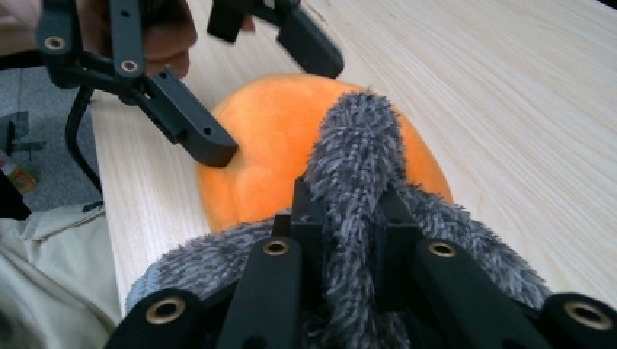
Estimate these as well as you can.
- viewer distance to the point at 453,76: 31.5cm.
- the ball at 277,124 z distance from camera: 13.7cm.
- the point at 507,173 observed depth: 24.6cm.
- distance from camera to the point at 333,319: 7.4cm.
